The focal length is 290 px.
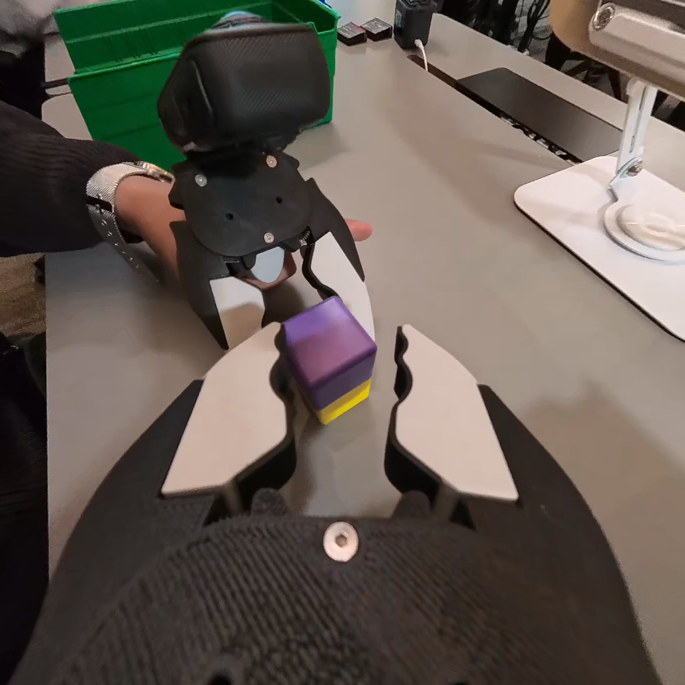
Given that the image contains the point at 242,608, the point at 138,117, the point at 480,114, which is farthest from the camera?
the point at 480,114

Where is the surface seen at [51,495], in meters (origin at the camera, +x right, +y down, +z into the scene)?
(-0.193, 0.102, 0.191)

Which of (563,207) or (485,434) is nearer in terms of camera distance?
(485,434)

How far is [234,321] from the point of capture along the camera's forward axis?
167 mm

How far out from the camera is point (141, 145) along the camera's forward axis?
31.9cm

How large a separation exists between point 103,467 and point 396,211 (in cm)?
34.3

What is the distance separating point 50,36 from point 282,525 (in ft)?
3.429

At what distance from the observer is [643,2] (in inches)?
6.92

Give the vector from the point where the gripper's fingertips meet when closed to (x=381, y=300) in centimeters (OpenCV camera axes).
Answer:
(3.5, -3.0, 11.3)

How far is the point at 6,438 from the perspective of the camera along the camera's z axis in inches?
8.82

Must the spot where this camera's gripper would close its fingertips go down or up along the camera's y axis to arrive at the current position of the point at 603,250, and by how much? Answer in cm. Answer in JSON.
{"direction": "up", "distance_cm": 8.1}

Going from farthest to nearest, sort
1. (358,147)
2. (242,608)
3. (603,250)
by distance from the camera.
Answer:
(358,147) > (603,250) > (242,608)

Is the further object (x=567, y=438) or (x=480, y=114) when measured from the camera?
(x=480, y=114)

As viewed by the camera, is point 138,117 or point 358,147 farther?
point 358,147

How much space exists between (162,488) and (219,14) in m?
0.612

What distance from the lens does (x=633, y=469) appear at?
189 mm

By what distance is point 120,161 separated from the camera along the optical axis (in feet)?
0.685

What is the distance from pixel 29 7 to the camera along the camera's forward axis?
21.47 inches

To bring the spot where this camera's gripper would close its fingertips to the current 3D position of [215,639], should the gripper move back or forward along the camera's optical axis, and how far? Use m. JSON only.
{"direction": "back", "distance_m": 0.106}

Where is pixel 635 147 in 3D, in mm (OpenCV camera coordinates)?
(285, -189, 279)

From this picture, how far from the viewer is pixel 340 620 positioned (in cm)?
4.2

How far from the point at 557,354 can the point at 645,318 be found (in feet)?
0.300

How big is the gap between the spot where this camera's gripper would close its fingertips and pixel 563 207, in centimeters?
31.6

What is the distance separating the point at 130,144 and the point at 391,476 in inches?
16.63

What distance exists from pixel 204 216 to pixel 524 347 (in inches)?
9.67

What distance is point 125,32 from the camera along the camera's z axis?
37.5cm

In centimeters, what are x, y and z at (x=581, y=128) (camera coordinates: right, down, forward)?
(31.8, -28.5, 38.3)
